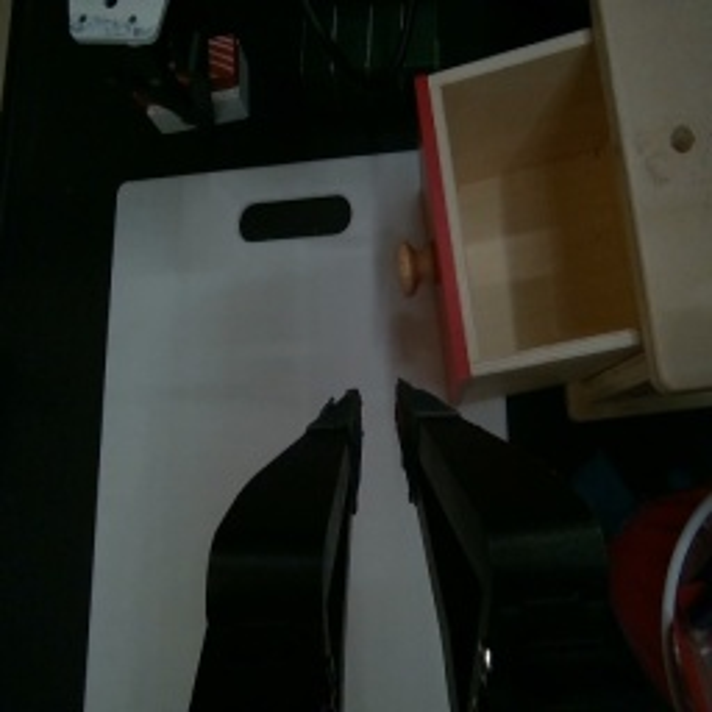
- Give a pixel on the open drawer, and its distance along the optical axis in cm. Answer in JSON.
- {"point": [529, 237], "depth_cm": 28.3}
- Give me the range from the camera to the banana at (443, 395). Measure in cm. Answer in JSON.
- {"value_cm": null}
